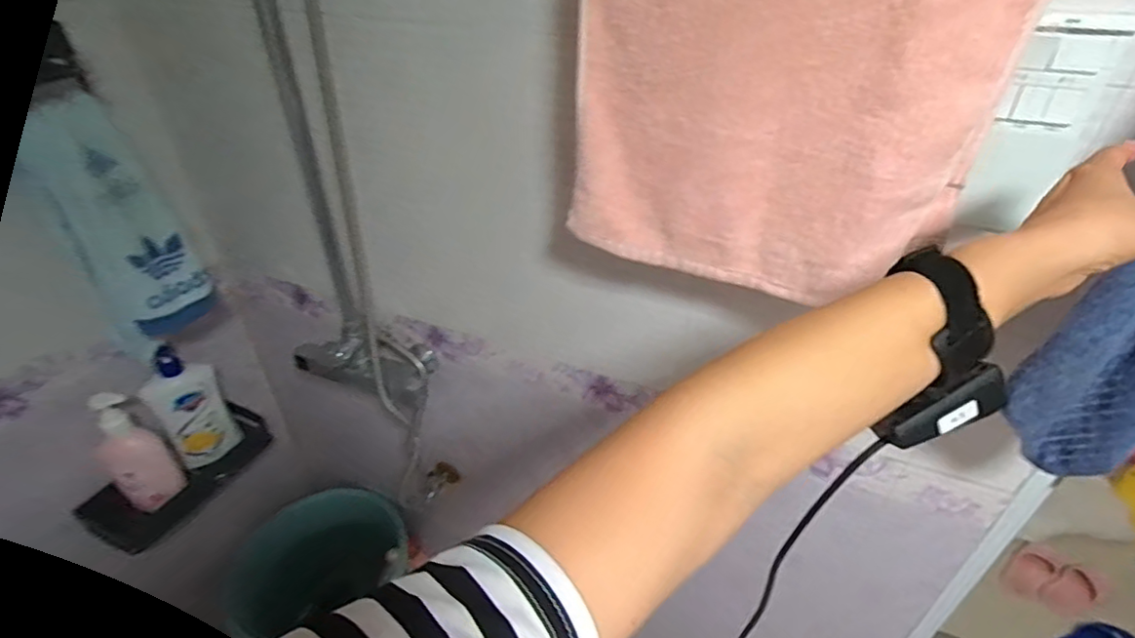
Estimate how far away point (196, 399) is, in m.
0.995
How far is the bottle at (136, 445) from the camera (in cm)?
92.5
